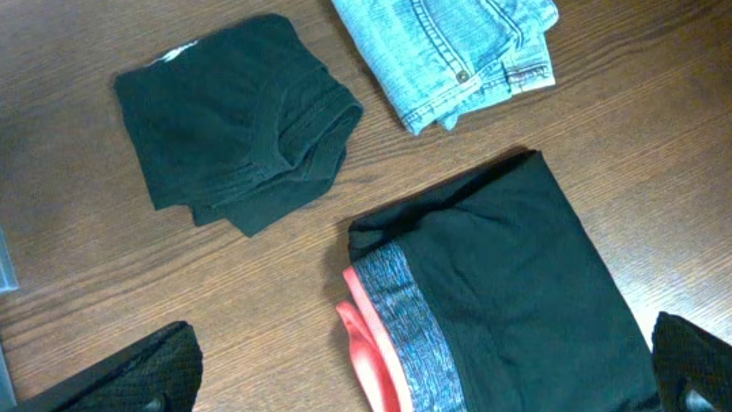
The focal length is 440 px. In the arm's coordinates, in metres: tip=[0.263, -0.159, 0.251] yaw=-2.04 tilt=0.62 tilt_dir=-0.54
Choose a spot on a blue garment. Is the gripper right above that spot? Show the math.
Blue garment: pixel (446, 8)
Spot straight below the gripper: (393, 295)
Error right in the image ≈ 0.040 m
Error up in the image ≈ 0.222 m
Image right, in the arm's axes = (cos(yaw), sin(yaw)) = (cos(-2.04), sin(-2.04)) = (-0.452, -0.892)
Image up, in the arm's axes = (-sin(yaw), cos(yaw)) = (0.892, -0.452)
Move = error right × image right + error up × image up = 0.040 × (-0.452, -0.892) + 0.222 × (0.892, -0.452) = (0.180, -0.136) m
New position = tip + move = (0.263, -0.159) + (0.180, -0.136) = (0.443, -0.295) m
Length of the move = √(0.180² + (-0.136)²) = 0.226 m
Lined up (within 0.02 m)? 0.226 ≥ 0.02, so no
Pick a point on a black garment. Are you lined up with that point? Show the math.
Black garment: pixel (510, 273)
Spot straight below the gripper: (393, 295)
Error right in the image ≈ 0.090 m
Error up in the image ≈ 0.015 m
Image right, in the arm's axes = (cos(yaw), sin(yaw)) = (cos(-2.04), sin(-2.04)) = (-0.452, -0.892)
Image up, in the arm's axes = (-sin(yaw), cos(yaw)) = (0.892, -0.452)
Move = error right × image right + error up × image up = 0.090 × (-0.452, -0.892) + 0.015 × (0.892, -0.452) = (-0.027, -0.087) m
New position = tip + move = (0.263, -0.159) + (-0.027, -0.087) = (0.236, -0.246) m
Length of the move = √((-0.027)² + (-0.087)²) = 0.091 m
Lined up (within 0.02 m)? 0.091 ≥ 0.02, so no
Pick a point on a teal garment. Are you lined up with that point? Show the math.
Teal garment: pixel (241, 116)
Spot straight below the gripper: (393, 295)
Error right in the image ≈ -0.117 m
Error up in the image ≈ 0.132 m
Image right, in the arm's axes = (cos(yaw), sin(yaw)) = (cos(-2.04), sin(-2.04)) = (-0.452, -0.892)
Image up, in the arm's axes = (-sin(yaw), cos(yaw)) = (0.892, -0.452)
Move = error right × image right + error up × image up = -0.117 × (-0.452, -0.892) + 0.132 × (0.892, -0.452) = (0.171, 0.045) m
New position = tip + move = (0.263, -0.159) + (0.171, 0.045) = (0.434, -0.114) m
Length of the move = √(0.171² + 0.045²) = 0.177 m
Lined up (within 0.02 m)? 0.177 ≥ 0.02, so no
